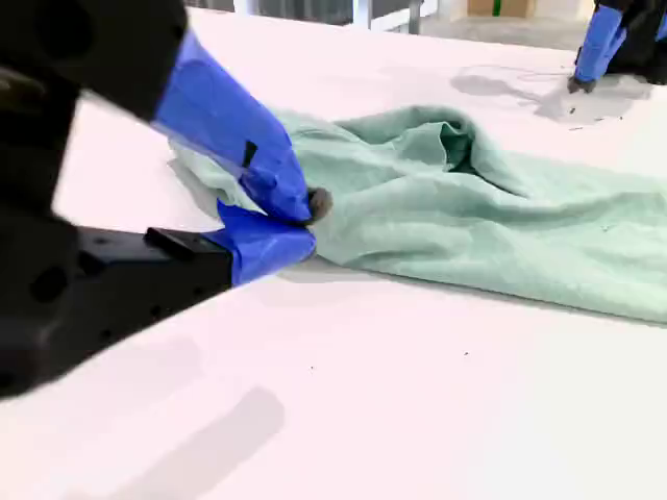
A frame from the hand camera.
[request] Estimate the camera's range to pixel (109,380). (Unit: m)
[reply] 0.149m
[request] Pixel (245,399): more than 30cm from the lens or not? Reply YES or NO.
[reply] NO
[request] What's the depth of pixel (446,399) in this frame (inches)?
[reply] 5.7in
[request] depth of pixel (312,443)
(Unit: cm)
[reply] 13.2cm
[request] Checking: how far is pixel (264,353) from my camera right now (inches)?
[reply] 6.3in
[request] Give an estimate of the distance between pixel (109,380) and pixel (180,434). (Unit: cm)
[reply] 3.5cm
